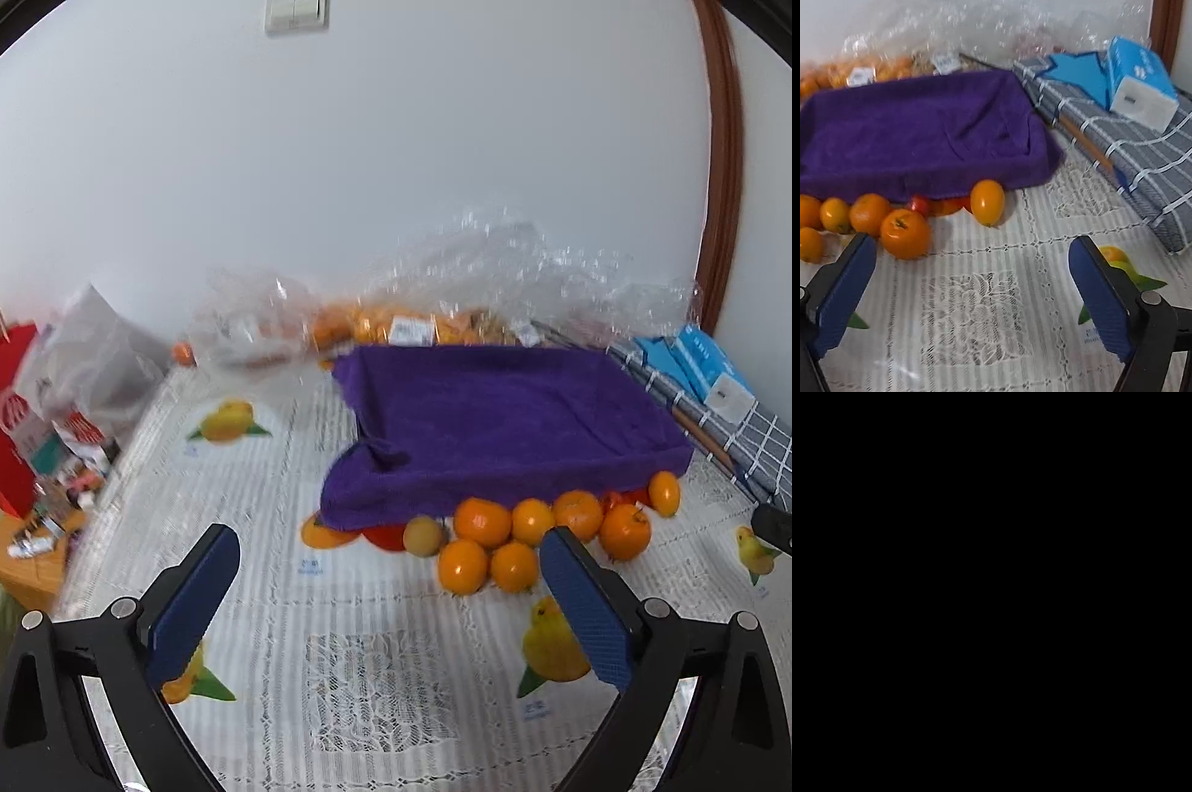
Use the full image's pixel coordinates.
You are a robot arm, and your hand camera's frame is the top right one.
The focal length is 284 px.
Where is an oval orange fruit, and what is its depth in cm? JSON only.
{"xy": [987, 202], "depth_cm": 24.5}
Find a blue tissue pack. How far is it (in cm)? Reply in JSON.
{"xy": [1141, 83], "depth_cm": 28.6}
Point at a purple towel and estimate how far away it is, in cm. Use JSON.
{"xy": [911, 134], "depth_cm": 35.4}
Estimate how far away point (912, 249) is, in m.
0.216
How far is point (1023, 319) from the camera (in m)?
0.183
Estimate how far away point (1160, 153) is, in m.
0.278
